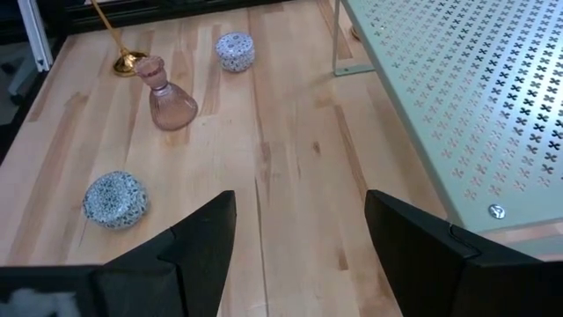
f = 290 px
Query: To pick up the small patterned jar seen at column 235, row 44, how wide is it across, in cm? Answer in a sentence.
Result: Measured across, the small patterned jar seen at column 235, row 44 comes to 5.8 centimetres.
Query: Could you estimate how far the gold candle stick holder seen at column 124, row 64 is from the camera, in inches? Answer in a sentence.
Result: Relative to the camera, the gold candle stick holder seen at column 124, row 64 sits at a depth of 19.8 inches.
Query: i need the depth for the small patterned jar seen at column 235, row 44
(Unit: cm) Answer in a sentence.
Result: Measured from the camera, the small patterned jar seen at column 235, row 44 is 44.8 centimetres away.
